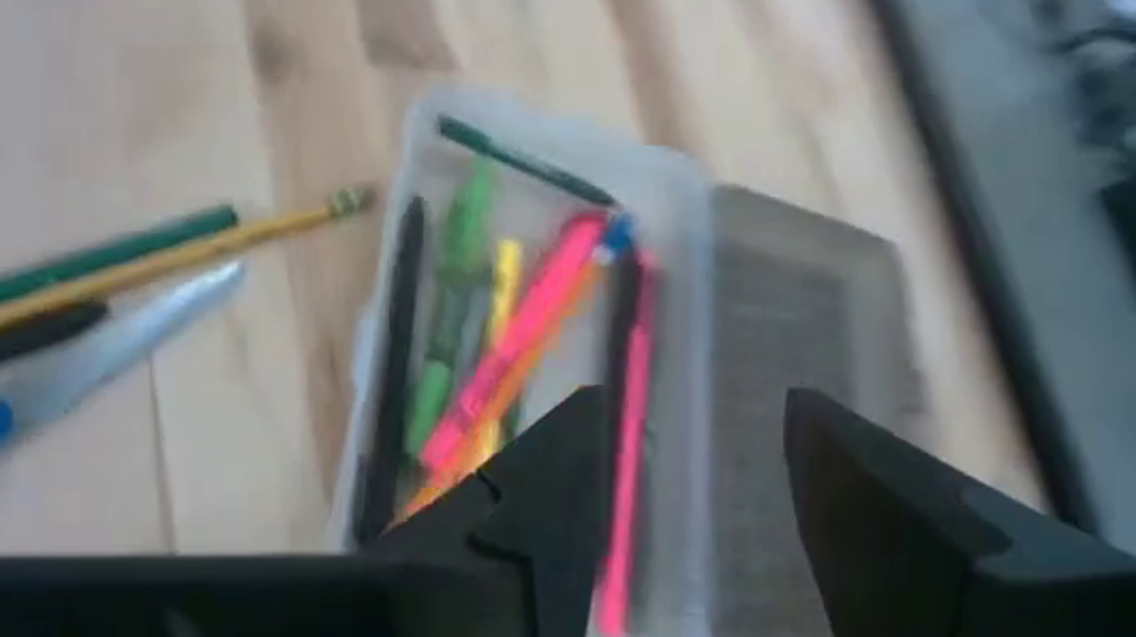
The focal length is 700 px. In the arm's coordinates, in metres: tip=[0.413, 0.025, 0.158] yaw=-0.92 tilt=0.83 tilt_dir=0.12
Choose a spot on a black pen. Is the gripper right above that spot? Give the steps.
Black pen: at (388, 422)
Going straight down, the gripper lands at: (427, 478)
Error right in the picture ≈ -0.019 m
Error up in the picture ≈ 0.018 m
Picture right, in the arm's axes = (cos(yaw), sin(yaw)) = (cos(-0.92), sin(-0.92)) = (0.606, -0.796)
Picture up, in the arm's axes = (-sin(yaw), cos(yaw)) = (0.796, 0.606)
Move = error right × picture right + error up × picture up = -0.019 × (0.606, -0.796) + 0.018 × (0.796, 0.606) = (0.003, 0.026) m
Target = tip + move = (0.413, 0.025) + (0.003, 0.026) = (0.416, 0.051) m
Length of the move = √(0.003² + 0.026²) = 0.026 m
Lined up (within 0.02 m)? 0.026 ≥ 0.02, so no
